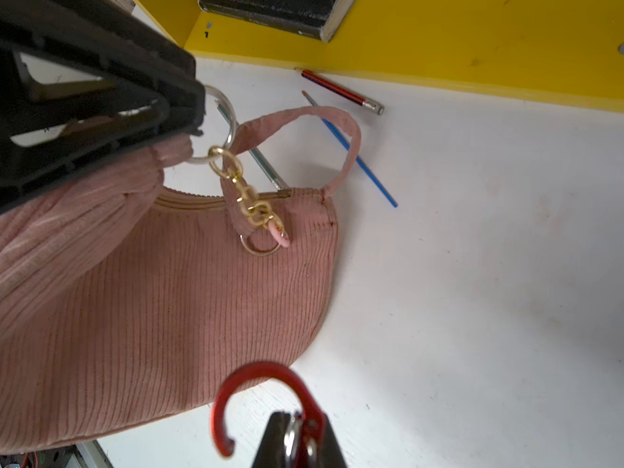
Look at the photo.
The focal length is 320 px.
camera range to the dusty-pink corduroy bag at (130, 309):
16.8 cm.
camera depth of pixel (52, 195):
10.4 cm.
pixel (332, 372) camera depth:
25.4 cm.
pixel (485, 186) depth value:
24.9 cm.
